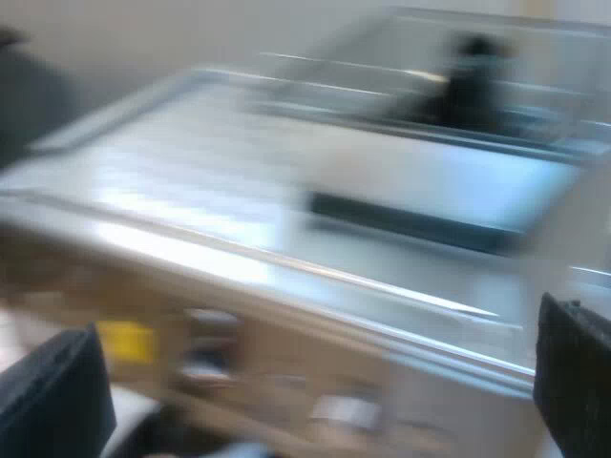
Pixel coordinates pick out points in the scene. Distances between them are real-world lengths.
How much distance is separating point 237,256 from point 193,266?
0.021 meters

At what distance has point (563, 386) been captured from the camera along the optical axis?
0.097 m

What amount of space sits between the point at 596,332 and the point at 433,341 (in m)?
0.135

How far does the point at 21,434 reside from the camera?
7.8 centimetres

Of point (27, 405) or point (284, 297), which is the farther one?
point (284, 297)

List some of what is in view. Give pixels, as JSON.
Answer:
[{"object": "hopper", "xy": [477, 86]}]

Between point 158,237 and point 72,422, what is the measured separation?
20.8cm

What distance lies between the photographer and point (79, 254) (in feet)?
0.967

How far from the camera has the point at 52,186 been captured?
0.342 meters

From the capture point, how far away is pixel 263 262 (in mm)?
269

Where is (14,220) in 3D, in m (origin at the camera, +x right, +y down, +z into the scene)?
(-0.160, -0.010, 0.315)

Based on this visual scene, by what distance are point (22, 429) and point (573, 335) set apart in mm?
82

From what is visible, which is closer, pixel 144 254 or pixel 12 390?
pixel 12 390

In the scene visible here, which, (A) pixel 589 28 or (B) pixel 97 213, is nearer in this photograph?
(B) pixel 97 213

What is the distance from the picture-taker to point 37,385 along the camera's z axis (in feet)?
0.270

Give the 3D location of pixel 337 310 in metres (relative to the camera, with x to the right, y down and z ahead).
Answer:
(0.010, 0.029, 0.238)

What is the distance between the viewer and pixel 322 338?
237 millimetres

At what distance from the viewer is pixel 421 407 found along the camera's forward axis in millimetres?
233
